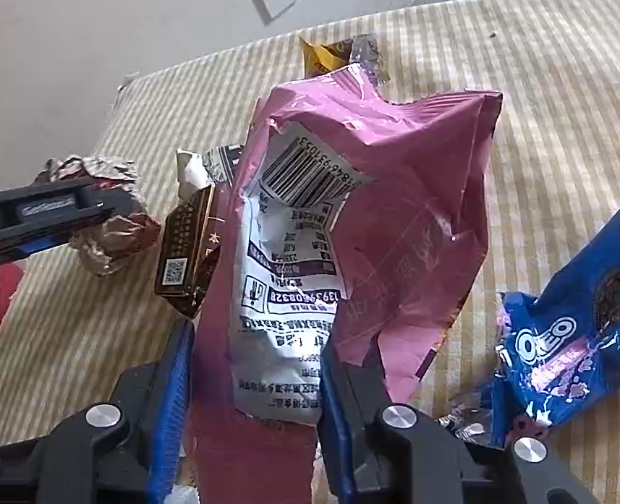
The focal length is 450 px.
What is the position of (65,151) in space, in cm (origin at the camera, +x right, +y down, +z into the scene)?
(-35.2, -14.4, 56.3)

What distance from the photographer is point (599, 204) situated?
0.583ft

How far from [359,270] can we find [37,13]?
58.7cm

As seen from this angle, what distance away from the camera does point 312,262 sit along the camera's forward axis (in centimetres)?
11.4

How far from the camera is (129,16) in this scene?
1.785 feet

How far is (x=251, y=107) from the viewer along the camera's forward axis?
1.045 feet

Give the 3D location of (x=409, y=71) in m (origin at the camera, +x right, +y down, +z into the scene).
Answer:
(0.069, -0.118, 0.273)

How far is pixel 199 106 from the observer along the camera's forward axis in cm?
34.7

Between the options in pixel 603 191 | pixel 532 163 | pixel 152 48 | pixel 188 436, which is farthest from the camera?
pixel 152 48

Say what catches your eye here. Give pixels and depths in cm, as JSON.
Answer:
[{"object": "pink snack bag", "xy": [363, 228], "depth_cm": 11.6}]

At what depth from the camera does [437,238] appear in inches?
4.68

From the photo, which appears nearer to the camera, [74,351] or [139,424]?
[139,424]

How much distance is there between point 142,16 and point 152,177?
0.40 metres

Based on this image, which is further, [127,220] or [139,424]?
[127,220]

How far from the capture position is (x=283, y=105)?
0.397 feet

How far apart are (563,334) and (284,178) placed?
0.11m

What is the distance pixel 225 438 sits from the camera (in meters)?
0.10

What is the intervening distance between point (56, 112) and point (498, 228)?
0.58 metres
